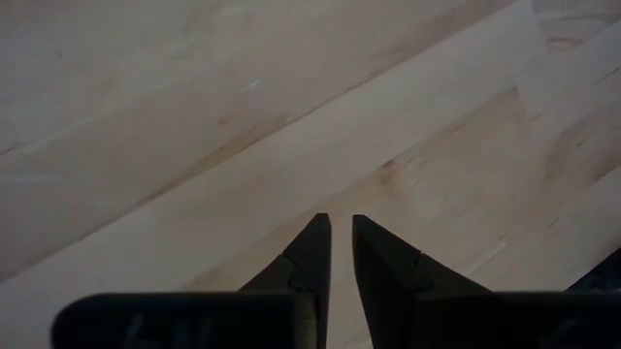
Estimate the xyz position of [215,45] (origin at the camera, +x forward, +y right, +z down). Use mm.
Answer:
(162, -50, -69)

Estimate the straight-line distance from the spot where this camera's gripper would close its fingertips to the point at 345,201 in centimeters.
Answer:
7.6

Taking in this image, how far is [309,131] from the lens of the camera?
0.580ft

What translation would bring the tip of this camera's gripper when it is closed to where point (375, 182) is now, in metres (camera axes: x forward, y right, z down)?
(0.079, 0.028, -0.016)

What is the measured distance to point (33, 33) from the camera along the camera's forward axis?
0.472 ft

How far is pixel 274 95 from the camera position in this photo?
17.1cm

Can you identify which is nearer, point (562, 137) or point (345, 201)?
point (345, 201)

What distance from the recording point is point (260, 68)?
16.8 cm

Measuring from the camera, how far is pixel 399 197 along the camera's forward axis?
19.3 cm

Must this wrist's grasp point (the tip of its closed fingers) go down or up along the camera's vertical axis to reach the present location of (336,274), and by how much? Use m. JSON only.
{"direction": "down", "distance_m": 0.039}

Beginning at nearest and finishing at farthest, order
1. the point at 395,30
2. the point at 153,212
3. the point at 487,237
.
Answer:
the point at 153,212 → the point at 395,30 → the point at 487,237

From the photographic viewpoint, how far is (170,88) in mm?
159

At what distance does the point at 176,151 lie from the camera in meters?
0.162

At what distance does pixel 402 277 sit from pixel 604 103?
0.860ft

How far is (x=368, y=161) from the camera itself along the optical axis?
7.34 inches

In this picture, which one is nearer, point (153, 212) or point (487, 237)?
point (153, 212)

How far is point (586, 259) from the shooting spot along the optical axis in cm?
23.2

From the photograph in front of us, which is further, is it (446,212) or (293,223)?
(446,212)

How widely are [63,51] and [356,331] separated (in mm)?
217

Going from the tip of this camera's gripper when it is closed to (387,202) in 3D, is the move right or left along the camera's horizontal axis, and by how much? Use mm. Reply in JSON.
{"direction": "right", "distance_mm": 35}

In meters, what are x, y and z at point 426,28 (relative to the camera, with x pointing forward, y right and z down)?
(0.188, 0.069, -0.090)

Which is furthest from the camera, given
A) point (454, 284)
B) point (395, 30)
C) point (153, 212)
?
point (395, 30)

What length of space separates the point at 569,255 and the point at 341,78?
0.212 metres

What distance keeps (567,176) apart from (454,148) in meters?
0.096

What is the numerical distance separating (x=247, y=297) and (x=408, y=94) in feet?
0.585

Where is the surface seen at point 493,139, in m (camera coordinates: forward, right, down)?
(0.205, 0.119, -0.025)
